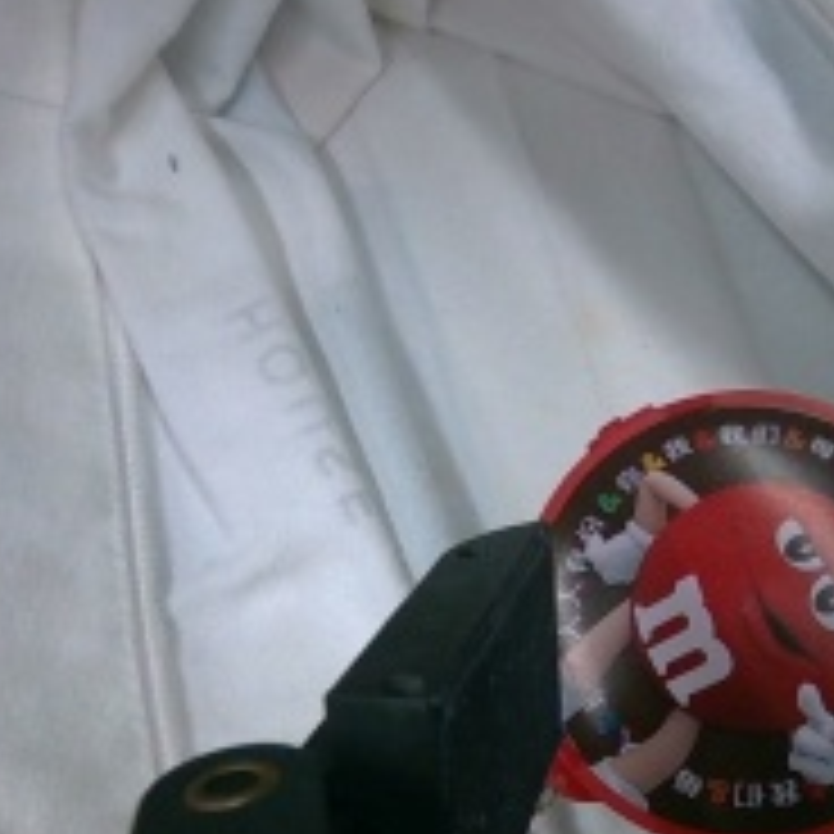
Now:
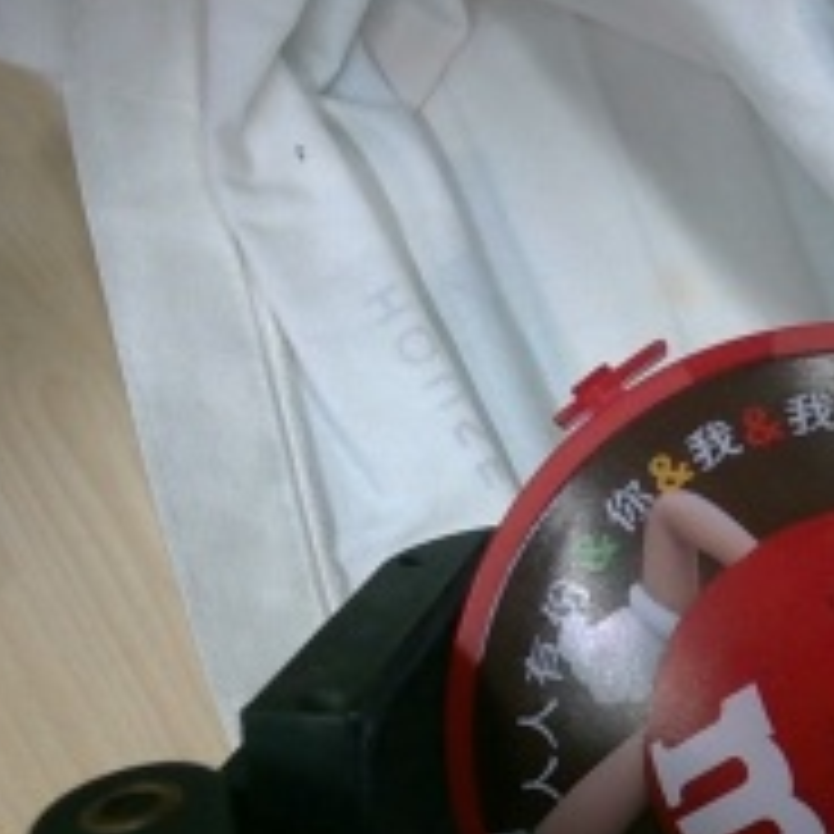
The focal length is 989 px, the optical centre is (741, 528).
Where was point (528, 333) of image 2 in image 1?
[420, 365]
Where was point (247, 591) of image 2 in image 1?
[45, 640]
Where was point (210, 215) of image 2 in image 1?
[65, 224]
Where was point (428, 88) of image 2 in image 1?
[334, 123]
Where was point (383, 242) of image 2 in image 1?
[257, 258]
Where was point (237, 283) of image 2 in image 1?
[88, 298]
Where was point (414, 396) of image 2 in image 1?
[274, 421]
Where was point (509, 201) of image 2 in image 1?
[412, 233]
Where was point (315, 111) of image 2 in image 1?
[198, 126]
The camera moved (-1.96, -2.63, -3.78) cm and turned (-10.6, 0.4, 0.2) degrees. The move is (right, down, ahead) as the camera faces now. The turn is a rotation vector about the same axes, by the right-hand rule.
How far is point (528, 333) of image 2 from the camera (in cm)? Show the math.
Match in image 1: (420, 365)
Lens distortion: small
With the camera's turn undone = (420, 365) rotated by (10.6, -0.4, -0.2) degrees = (395, 169)
Parallax in y = 169 − 333 = -164 px
Pixels from centre = 169 − 528 = -359 px
Depth = (focal length × move down − pixels from centre × move ahead) ÷ parallax = (989 × (-2.63) − (-359) × (-3.78)) ÷ (-164) = (-2601.07 − 1357.02) ÷ (-164) = -3958.09 ÷ (-164) = 24.1 cm
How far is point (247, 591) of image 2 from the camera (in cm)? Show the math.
Match in image 1: (45, 640)
Lens distortion: small
With the camera's turn undone = (45, 640) rotated by (10.6, -0.4, -0.2) degrees = (38, 459)
Parallax in x = 38 − 247 = -209 px
Pixels from centre = 38 − 741 = -703 px
Depth = (focal length × move right − pixels from centre × move ahead) ÷ parallax = (989 × (-1.96) − (-703) × (-3.78)) ÷ (-209) = (-1938.44 − 2657.34) ÷ (-209) = -4595.78 ÷ (-209) = 22.0 cm
